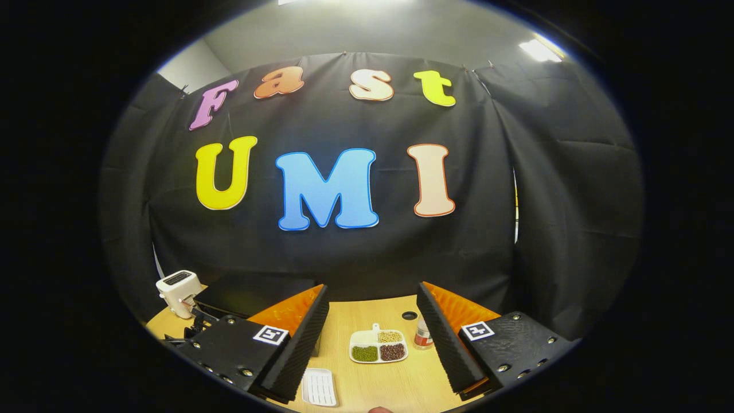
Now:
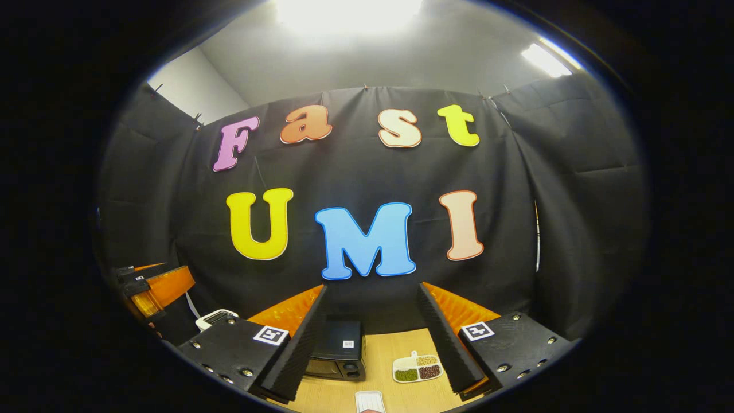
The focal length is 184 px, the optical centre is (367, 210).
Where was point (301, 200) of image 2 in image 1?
[265, 148]
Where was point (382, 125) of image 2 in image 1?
[354, 81]
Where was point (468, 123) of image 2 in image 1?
[445, 86]
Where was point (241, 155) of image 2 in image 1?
[216, 113]
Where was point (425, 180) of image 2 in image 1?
[393, 131]
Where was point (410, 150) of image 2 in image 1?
[380, 104]
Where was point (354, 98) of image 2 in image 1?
[331, 60]
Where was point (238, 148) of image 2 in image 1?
[215, 107]
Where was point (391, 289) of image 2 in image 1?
[351, 244]
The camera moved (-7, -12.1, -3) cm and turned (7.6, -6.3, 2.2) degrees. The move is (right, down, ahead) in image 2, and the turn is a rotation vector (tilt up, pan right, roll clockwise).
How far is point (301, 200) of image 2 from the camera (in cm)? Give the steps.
Same point in image 1: (265, 148)
Lens distortion: too large to triangulate
Estimated depth ~ 64.6 cm
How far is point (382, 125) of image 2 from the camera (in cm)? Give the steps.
Same point in image 1: (354, 81)
Lens distortion: too large to triangulate
Estimated depth ~ 70.7 cm
